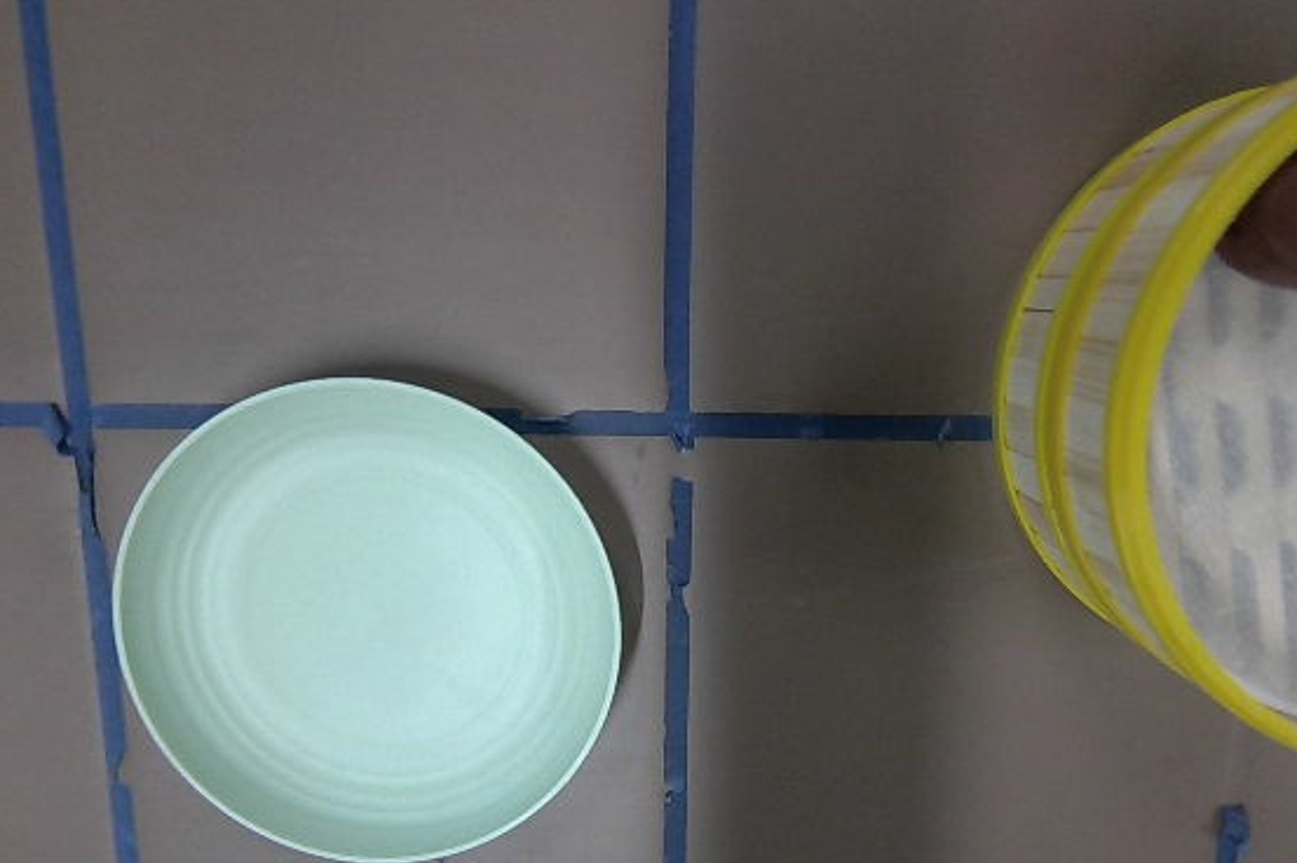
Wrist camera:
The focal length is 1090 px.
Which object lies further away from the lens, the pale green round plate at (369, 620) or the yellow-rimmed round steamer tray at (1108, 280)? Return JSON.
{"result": "pale green round plate"}
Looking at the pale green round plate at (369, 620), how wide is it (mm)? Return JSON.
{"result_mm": 203}
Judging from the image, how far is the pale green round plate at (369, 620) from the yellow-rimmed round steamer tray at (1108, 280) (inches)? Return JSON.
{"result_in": 12.3}
